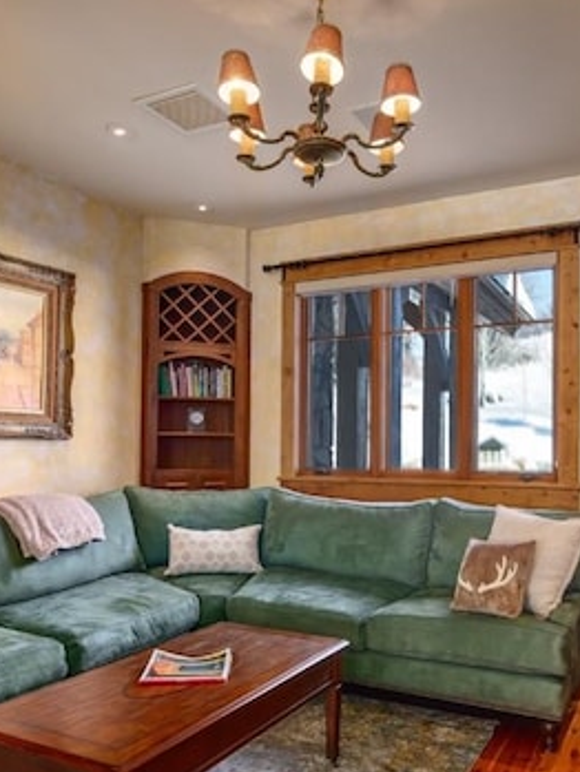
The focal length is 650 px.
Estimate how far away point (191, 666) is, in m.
2.172
